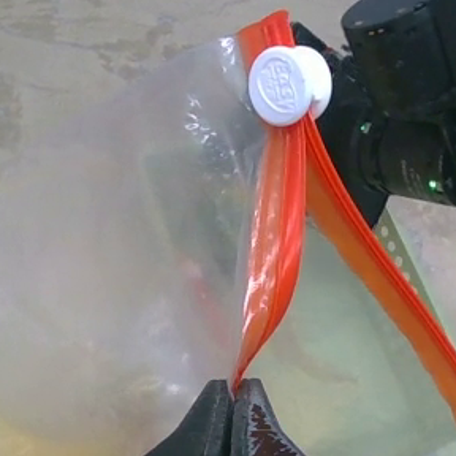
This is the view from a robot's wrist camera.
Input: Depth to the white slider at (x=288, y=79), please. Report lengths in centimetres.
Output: 12.1 centimetres
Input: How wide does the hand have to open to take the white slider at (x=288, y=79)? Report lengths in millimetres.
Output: 17 millimetres
